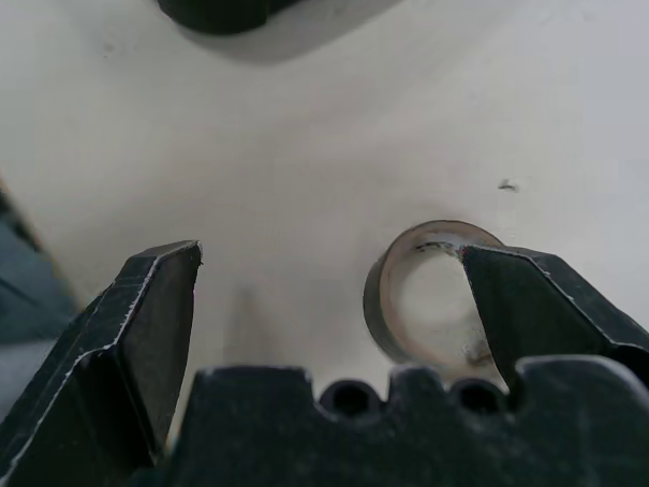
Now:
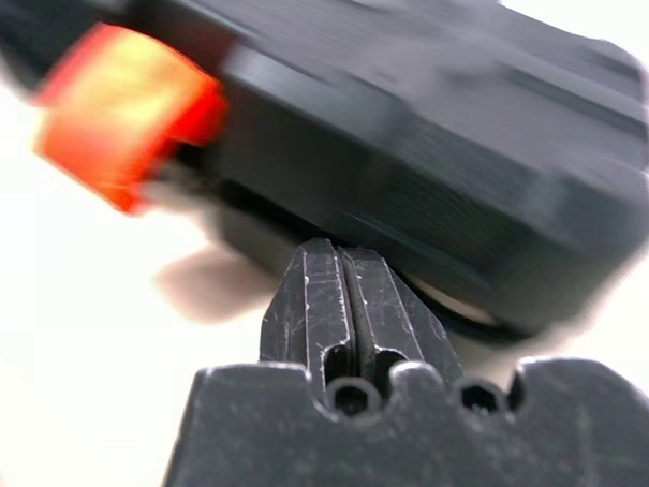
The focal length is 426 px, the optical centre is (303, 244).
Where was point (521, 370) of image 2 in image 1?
on the gripper
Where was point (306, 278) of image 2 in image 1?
moved
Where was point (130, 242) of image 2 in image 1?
out of view
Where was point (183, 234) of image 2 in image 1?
out of view
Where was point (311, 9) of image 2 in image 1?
out of view
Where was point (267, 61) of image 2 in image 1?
out of view
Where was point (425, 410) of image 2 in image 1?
on the gripper
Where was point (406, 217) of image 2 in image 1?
out of view
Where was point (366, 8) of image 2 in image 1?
out of view
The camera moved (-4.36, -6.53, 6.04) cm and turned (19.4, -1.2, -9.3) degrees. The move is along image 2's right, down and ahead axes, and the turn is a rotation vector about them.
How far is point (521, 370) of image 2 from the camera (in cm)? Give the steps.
In image 1: it moves with the camera, so can't triangulate
Depth: about 5.1 cm
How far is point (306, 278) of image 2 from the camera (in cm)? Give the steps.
In image 1: it moved, so can't triangulate
Depth: about 7.4 cm
